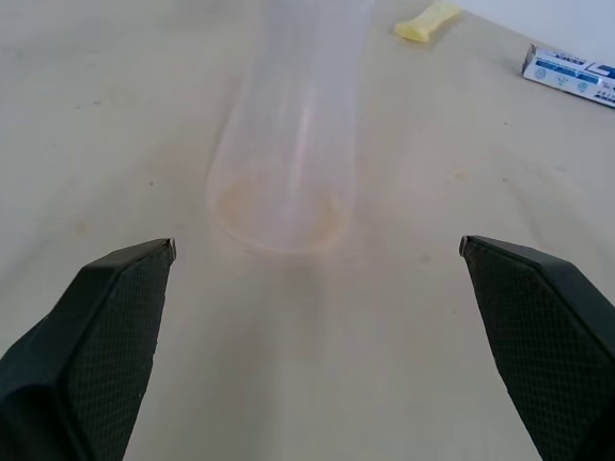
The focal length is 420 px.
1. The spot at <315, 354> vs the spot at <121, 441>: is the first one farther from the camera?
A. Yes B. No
A
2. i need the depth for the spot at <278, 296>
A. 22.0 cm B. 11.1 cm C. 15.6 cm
A
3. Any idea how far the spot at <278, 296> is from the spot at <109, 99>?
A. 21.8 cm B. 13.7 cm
A
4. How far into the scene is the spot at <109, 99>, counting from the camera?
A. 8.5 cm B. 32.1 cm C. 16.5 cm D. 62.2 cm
B
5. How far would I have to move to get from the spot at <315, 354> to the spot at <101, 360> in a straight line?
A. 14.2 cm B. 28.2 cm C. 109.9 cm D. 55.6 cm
A
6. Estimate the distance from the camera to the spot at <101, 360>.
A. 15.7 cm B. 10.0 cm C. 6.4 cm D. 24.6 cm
C
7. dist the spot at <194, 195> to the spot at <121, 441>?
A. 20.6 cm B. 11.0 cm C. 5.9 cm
A
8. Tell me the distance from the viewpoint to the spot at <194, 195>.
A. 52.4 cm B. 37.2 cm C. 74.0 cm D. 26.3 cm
D
